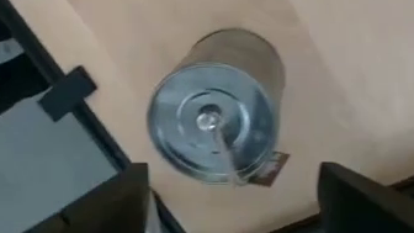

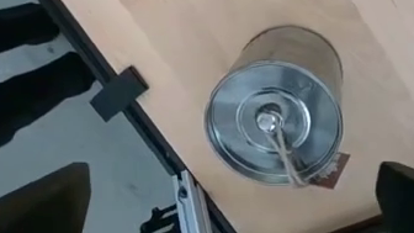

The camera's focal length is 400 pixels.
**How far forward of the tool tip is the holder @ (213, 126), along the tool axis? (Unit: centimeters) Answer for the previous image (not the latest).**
10.7 centimeters

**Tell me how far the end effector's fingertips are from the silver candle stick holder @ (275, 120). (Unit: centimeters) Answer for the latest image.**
10.9 centimeters

